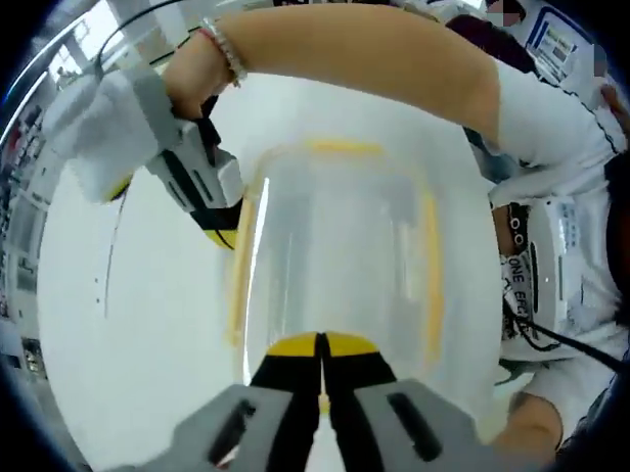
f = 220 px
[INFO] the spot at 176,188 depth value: 14 cm
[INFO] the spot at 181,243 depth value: 23 cm
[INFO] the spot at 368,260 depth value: 22 cm
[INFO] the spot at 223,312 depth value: 20 cm
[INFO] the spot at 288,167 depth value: 25 cm
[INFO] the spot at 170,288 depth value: 21 cm
